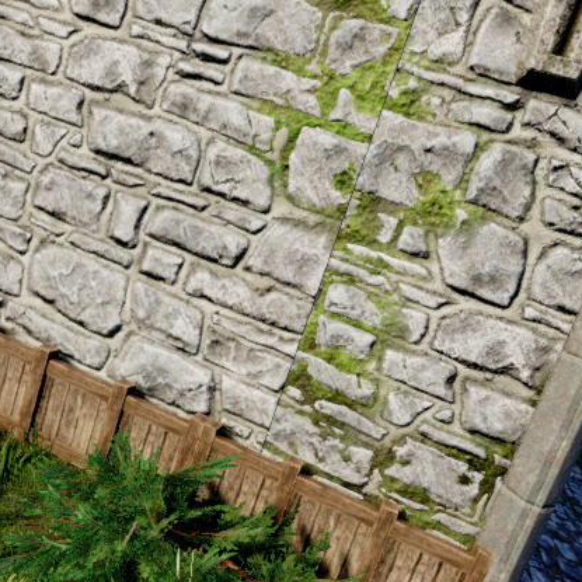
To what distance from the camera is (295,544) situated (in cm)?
453

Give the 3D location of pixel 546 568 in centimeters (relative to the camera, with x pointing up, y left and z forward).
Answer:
(-387, -357, 595)

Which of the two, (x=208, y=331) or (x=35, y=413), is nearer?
(x=208, y=331)

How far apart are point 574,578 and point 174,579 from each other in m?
6.03

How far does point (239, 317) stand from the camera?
4.73 meters

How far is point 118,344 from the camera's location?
5173mm

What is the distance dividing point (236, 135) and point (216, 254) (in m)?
1.22

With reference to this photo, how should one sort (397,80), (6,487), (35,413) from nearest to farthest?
(397,80)
(6,487)
(35,413)

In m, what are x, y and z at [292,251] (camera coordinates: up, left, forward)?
(0.39, -0.03, 4.50)

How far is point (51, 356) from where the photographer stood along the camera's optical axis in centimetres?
520

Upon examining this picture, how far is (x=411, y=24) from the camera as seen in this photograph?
402 cm

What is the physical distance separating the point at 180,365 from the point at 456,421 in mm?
2908

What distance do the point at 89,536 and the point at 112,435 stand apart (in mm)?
2003

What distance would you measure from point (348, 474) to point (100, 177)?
4097 millimetres

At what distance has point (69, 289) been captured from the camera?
17.4 ft

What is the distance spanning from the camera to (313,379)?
4502mm

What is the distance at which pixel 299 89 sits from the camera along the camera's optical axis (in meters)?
4.36

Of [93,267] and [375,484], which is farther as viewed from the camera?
[93,267]

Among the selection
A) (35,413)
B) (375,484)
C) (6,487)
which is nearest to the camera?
(375,484)

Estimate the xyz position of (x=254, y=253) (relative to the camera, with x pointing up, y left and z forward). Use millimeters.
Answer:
(383, 351, 4621)

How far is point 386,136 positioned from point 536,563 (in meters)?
6.15

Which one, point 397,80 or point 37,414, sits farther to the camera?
point 37,414

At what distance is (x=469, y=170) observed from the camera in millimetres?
3924
